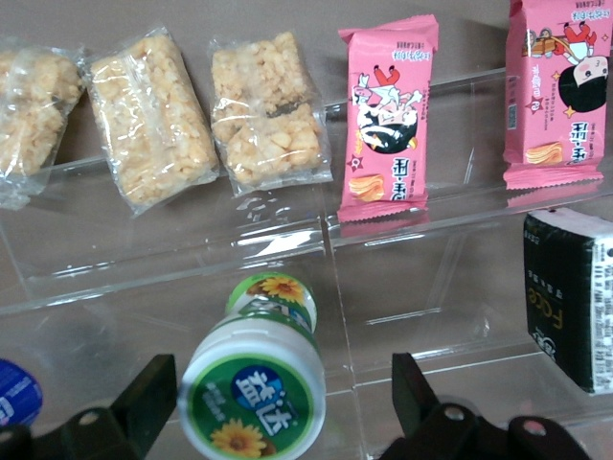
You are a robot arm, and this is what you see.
### Estimate how far from the lens the gum at (254, 399) is.
13.3 centimetres

### Tell me which of the surface at (72, 432) and the black box at (569, 298) is more distant from the lens.
the black box at (569, 298)

### please estimate depth for the surface at (66, 328)
30.6 centimetres

### Depth estimate for the surface at (463, 101), please.
27.3 centimetres

### whether the surface at (527, 149) is farther from the viewer than the surface at (198, 18)
Answer yes or no.
no

### Distance of the surface at (510, 290) from the lens?
30.0 centimetres

